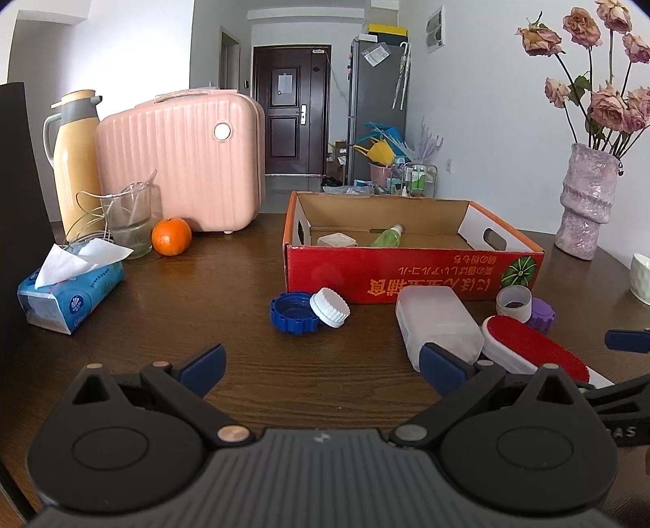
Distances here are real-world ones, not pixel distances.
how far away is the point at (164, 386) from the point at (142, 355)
21.8 cm
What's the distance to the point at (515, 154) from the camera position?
102.4 cm
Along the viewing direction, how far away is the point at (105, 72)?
190.5 cm
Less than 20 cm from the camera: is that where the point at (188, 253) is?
no
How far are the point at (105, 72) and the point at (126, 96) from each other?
43.9 cm
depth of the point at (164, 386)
7.5 cm
